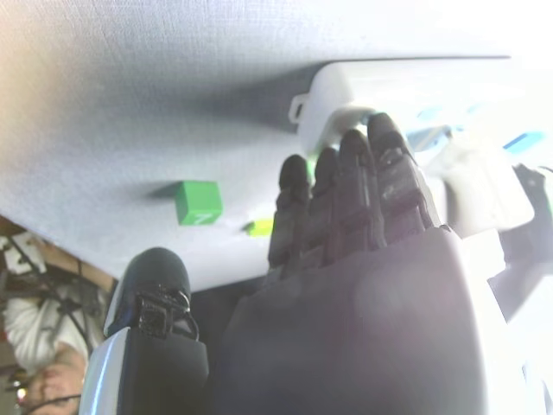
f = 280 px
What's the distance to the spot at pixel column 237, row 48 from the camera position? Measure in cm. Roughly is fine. 14
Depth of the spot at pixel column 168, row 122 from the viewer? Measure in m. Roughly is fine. 0.18
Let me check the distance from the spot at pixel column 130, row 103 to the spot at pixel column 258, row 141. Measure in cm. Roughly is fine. 9
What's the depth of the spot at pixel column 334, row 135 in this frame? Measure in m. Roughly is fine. 0.16
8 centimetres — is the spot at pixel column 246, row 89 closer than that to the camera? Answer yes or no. no
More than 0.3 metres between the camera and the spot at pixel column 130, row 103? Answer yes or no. no
